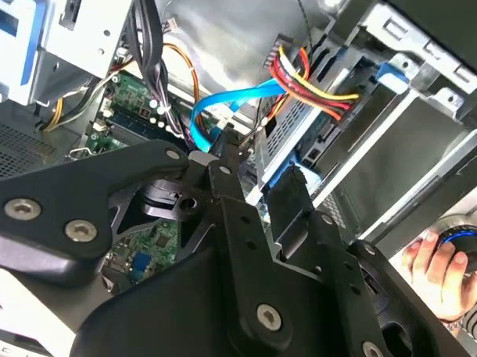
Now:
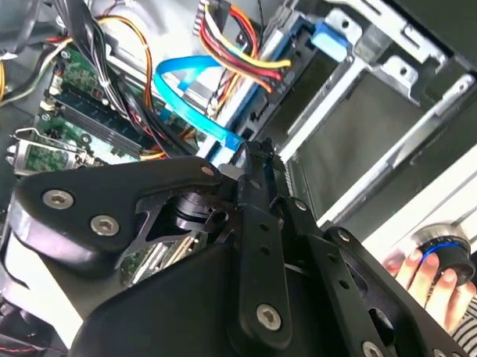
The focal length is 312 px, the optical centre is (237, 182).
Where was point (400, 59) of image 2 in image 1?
[450, 90]
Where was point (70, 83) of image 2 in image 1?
[118, 105]
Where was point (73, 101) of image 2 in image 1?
[126, 122]
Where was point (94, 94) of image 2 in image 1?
[141, 114]
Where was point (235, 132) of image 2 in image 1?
[302, 152]
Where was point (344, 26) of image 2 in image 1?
[404, 65]
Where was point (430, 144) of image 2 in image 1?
[474, 158]
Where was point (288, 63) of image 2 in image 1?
[356, 96]
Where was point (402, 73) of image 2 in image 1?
[449, 100]
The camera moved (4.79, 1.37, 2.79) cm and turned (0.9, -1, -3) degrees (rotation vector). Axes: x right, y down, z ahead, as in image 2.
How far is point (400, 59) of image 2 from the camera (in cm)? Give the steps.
Same point in image 1: (450, 90)
Lens distortion: small
Corrected for the turn = (450, 90) rotated by (-0.9, 1, 3) degrees = (462, 106)
Shift in x = 462 − 400 = 62 px
Pixels from centre = 462 − 237 = 225 px
Depth = (focal length × move right − pixels from centre × move ahead) ÷ shift = (312 × 4.79 − 225 × 2.79) ÷ 62 = (1494.48 − 627.75) ÷ 62 = 866.73 ÷ 62 = 14.0 cm
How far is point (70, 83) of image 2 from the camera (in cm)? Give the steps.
Same point in image 1: (118, 105)
Lens distortion: small
Corrected for the turn = (118, 105) rotated by (-0.9, 1, 3) degrees = (129, 105)
Shift in x = 129 − 70 = 59 px
Pixels from centre = 129 − 237 = -108 px
Depth = (focal length × move right − pixels from centre × move ahead) ÷ shift = (312 × 4.79 − (-108) × 2.79) ÷ 59 = (1494.48 − (-301.32)) ÷ 59 = 1795.8 ÷ 59 = 30.4 cm
